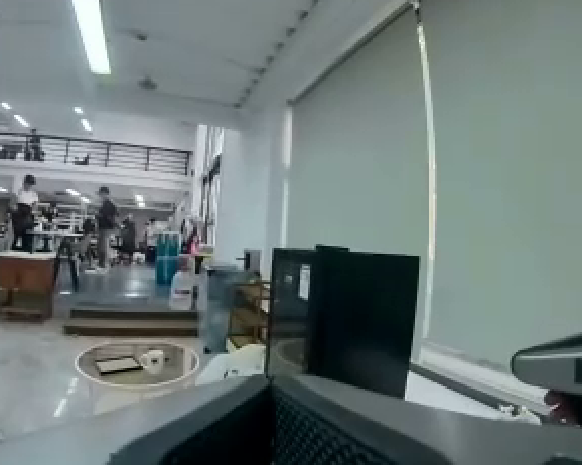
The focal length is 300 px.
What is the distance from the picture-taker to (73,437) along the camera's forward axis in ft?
0.186

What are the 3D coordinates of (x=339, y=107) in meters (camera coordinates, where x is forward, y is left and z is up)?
(2.260, -0.381, 0.966)

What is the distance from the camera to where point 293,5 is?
2045 mm

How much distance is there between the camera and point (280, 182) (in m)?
3.038

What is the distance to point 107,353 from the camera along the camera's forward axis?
4.206 feet

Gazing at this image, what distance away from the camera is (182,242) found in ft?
16.648

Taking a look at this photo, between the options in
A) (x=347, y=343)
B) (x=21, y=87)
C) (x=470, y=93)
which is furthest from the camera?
(x=21, y=87)

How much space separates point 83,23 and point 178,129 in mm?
2621

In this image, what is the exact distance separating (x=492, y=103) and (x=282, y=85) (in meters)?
2.164

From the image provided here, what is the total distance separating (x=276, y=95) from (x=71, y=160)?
303.2cm

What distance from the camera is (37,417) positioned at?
3.907ft

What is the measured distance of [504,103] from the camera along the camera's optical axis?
1.100 m

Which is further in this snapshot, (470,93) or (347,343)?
(470,93)

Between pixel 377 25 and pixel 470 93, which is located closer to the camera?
pixel 470 93

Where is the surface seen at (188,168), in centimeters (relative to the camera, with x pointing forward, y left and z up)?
(437.2, 153.7, 97.5)

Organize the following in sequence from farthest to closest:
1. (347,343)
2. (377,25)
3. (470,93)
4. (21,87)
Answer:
(21,87) > (377,25) > (470,93) > (347,343)

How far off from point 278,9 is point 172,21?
90.4cm

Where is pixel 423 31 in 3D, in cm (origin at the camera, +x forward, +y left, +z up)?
(148.8, -76.7, 113.6)

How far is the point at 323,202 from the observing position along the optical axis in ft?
7.865

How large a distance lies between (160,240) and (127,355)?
12.274 ft

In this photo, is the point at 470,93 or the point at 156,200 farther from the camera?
the point at 156,200

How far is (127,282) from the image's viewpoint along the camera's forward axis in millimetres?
4233

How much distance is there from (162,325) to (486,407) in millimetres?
3036
